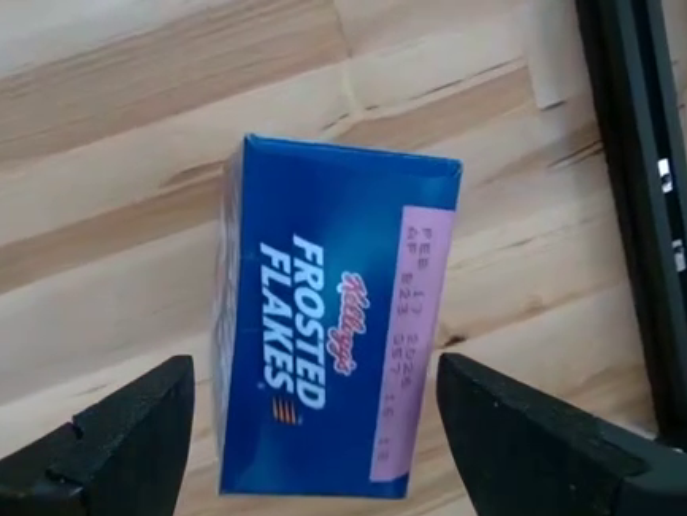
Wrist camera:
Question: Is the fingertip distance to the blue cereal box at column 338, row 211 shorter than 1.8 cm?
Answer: Nope

